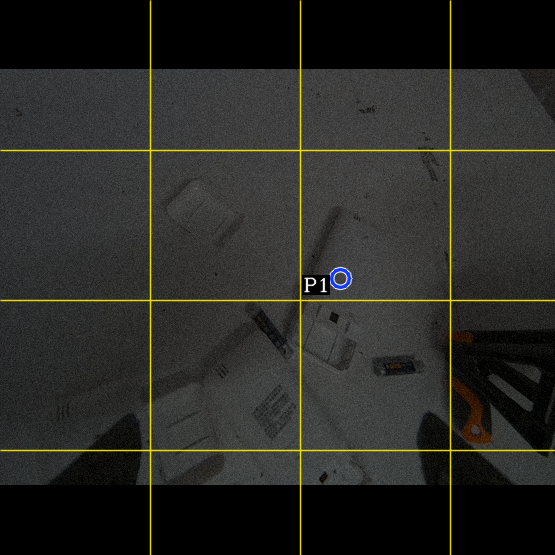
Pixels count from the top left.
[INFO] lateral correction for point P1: 54 millimetres right.
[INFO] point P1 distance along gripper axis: 145 millimetres.
